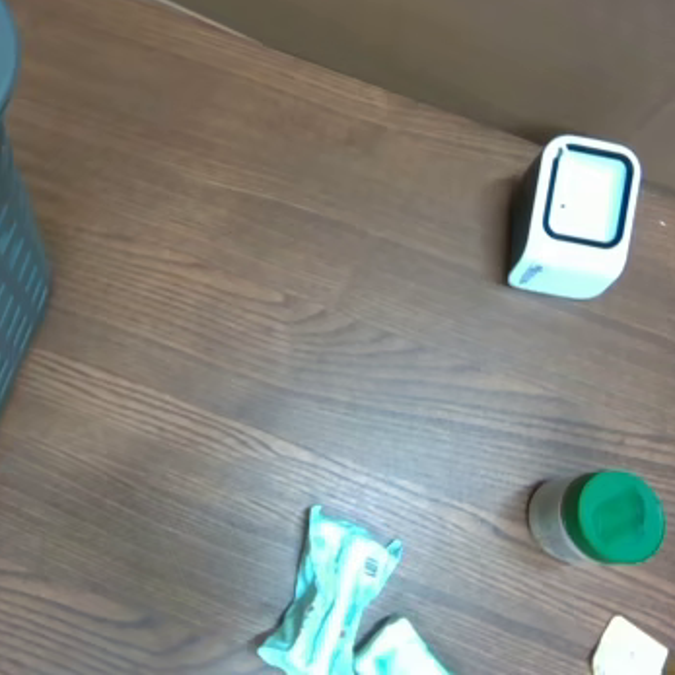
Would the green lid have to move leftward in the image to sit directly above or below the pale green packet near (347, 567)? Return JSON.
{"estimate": "yes"}
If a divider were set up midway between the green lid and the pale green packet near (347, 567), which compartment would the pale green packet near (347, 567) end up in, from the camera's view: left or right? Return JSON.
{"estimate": "left"}
